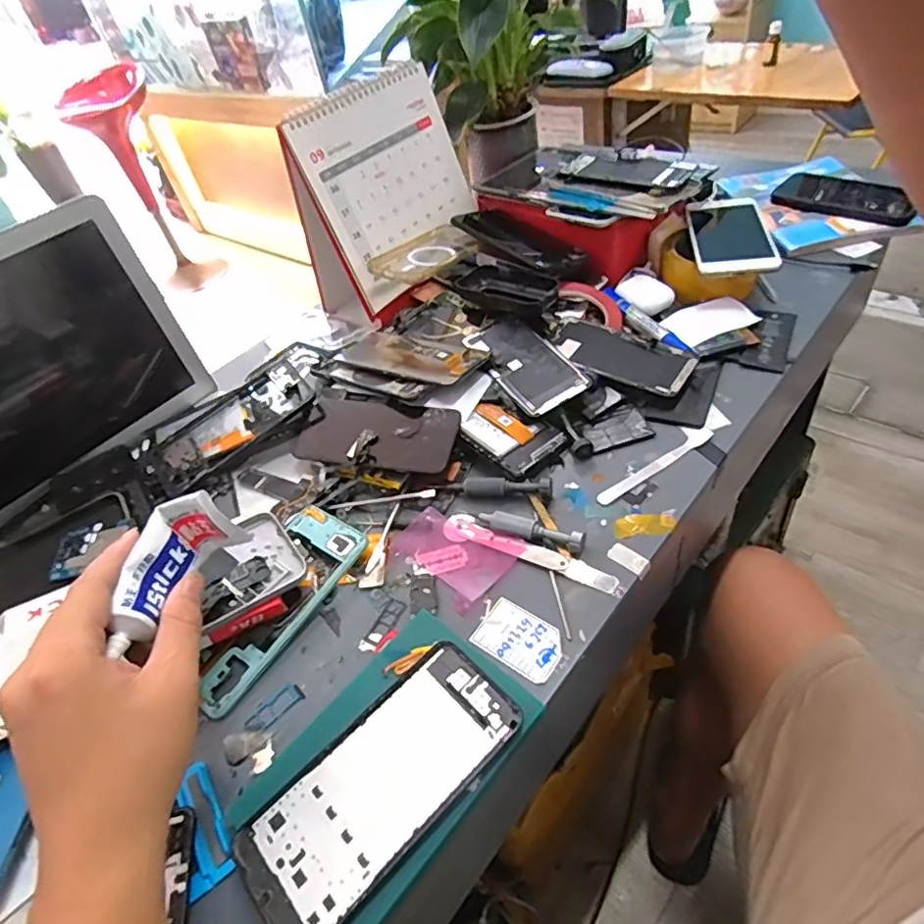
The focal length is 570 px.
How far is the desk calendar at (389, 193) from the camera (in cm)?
67.0
